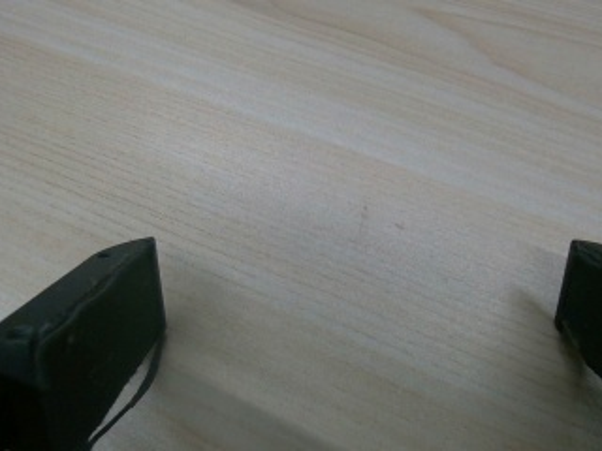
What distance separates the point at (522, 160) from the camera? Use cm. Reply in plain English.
Its depth is about 11.8 centimetres.

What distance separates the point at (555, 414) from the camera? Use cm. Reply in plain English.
Its depth is about 8.8 centimetres.

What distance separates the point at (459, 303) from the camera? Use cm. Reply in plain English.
Its depth is about 10.0 centimetres.

